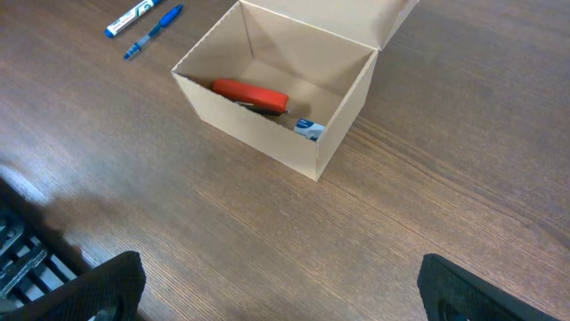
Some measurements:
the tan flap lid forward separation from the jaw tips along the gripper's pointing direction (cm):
30.6
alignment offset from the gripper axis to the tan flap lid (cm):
9.6 right, 7.9 up
